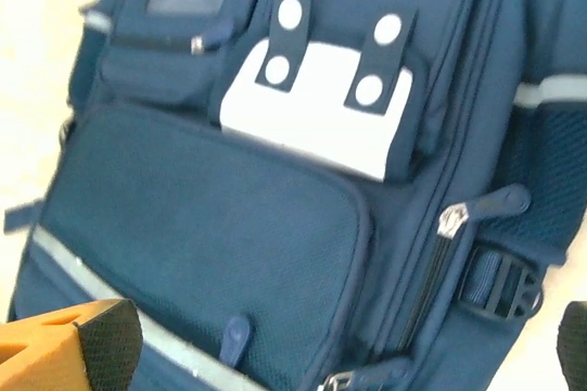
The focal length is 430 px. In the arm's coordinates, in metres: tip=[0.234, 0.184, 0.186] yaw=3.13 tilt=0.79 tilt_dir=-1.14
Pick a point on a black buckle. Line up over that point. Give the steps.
Black buckle: pixel (501, 284)
Where the gripper would land: (447, 293)
Gap right in the picture: about 0.023 m
Gap up in the picture: about 0.004 m
Picture right, in the arm's axes = (cos(yaw), sin(yaw)) = (cos(3.13), sin(3.13)) = (-1.000, 0.012)
Picture up, in the arm's axes = (-sin(yaw), cos(yaw)) = (-0.012, -1.000)
Move = gap right * picture right + gap up * picture up = 0.023 * (-1.000, 0.012) + 0.004 * (-0.012, -1.000) = (-0.023, -0.004) m
New position = tip + move = (0.234, 0.184) + (-0.023, -0.004) = (0.211, 0.180) m
Length of the move = sqrt((-0.023)^2 + (-0.004)^2) = 0.023 m
Lined up before the move (within 0.02 m)? 0.023 >= 0.02, so no
